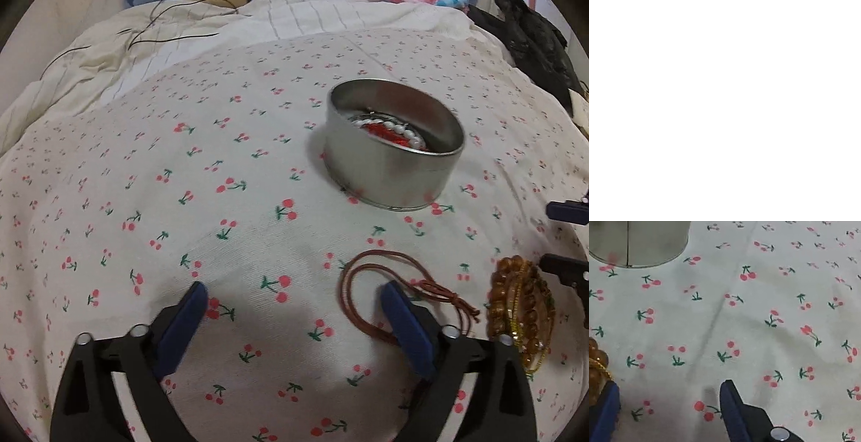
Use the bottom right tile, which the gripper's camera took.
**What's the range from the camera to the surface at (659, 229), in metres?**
approx. 0.163 m

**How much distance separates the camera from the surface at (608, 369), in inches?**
approx. 5.2 in

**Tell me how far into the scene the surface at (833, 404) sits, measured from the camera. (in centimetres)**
approx. 15.6 cm

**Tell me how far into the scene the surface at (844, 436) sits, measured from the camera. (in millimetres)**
approx. 148 mm

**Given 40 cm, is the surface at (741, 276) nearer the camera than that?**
yes

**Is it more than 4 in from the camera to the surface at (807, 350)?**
yes

